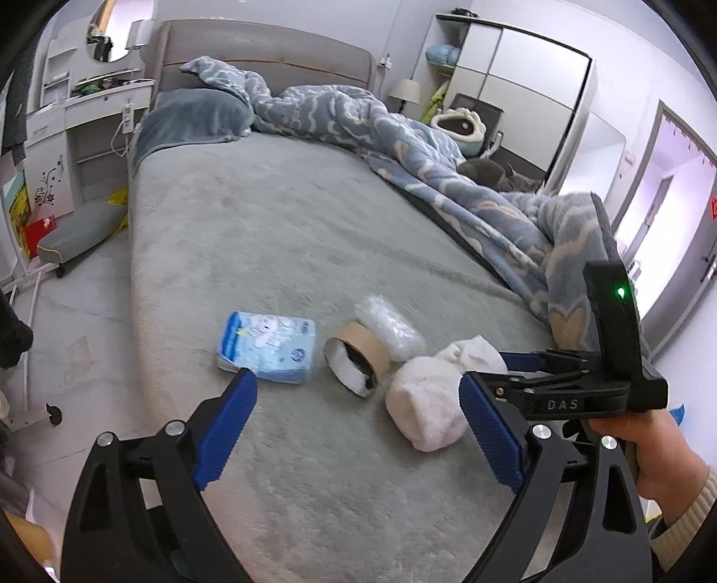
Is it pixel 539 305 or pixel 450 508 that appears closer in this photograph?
pixel 450 508

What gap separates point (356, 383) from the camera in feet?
0.681

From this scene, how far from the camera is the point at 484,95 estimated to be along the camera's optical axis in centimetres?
157.8

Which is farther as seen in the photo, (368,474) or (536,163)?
(536,163)

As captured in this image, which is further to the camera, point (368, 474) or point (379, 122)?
point (379, 122)

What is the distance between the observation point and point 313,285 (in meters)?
0.285

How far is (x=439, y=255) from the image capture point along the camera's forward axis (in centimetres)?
40.7

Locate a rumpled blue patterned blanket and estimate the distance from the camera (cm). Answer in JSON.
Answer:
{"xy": [430, 162], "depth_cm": 56.5}

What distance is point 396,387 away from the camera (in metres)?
0.175

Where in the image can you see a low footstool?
(81, 233)

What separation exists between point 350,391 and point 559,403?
0.494ft

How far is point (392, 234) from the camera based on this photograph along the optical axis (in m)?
0.422

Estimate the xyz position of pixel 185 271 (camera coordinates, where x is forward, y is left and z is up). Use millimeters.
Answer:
(259, 186, 27)

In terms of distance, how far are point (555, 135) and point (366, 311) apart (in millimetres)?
2123

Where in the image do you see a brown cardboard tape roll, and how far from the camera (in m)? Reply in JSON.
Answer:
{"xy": [354, 363], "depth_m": 0.215}

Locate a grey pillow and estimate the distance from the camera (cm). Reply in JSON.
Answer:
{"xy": [193, 117], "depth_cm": 62.1}

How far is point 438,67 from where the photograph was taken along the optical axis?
1884 millimetres

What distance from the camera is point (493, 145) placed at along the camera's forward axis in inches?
64.57

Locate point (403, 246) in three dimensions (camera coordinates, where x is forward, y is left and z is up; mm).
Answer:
(399, -71, 75)

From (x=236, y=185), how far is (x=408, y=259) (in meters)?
0.325

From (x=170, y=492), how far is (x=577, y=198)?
1.580ft

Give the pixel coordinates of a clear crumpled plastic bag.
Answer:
(390, 328)

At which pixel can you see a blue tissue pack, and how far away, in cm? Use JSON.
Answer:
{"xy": [267, 352], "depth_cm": 19.6}
